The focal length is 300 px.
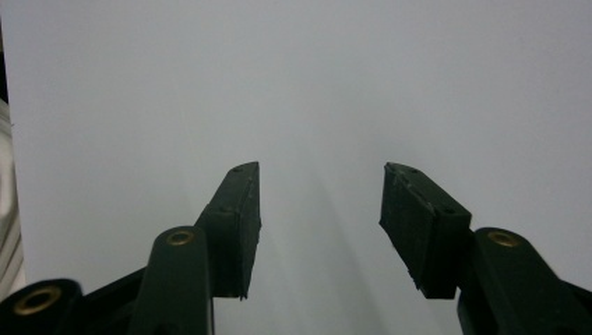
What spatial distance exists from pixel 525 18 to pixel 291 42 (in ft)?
0.69

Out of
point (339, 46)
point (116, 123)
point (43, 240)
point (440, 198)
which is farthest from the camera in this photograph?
point (339, 46)

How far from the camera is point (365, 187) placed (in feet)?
0.69

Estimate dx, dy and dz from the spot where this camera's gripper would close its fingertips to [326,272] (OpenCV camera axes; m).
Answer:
(0.010, 0.060, 0.077)

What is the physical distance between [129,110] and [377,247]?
0.20 meters

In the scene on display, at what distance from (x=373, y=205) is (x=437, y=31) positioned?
6.61 inches

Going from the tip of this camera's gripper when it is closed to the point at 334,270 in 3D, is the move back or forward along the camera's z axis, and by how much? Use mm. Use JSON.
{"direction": "forward", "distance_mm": 78}

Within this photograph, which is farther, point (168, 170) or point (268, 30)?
point (268, 30)

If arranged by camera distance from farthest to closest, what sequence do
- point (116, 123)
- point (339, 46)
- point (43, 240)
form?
point (339, 46) > point (116, 123) > point (43, 240)

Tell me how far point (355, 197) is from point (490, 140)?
0.370ft

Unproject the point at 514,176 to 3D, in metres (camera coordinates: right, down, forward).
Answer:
(0.155, 0.007, 0.214)

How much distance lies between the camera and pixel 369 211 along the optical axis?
20.3 cm

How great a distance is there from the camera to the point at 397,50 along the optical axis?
25.1cm

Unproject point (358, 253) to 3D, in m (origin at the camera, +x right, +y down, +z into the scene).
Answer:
(0.040, 0.055, 0.193)

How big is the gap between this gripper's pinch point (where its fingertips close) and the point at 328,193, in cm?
9.7

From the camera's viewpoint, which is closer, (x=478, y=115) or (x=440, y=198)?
(x=440, y=198)

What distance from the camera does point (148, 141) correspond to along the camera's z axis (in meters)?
0.22

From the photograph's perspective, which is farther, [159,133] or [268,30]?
[268,30]

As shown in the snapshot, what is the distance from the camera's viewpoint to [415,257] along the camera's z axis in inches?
3.13

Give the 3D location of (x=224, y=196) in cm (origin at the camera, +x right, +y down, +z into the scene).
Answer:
(-1.9, 0.8, 7.9)

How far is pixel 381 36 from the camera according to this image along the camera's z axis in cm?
25.6

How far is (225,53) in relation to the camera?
0.811ft

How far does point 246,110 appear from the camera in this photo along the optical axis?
0.23 meters

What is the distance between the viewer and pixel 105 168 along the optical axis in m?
0.21

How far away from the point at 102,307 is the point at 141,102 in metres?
0.20

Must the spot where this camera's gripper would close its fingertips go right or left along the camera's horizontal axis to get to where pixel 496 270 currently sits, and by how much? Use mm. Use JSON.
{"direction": "right", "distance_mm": 30}

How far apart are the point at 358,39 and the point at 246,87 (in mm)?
103
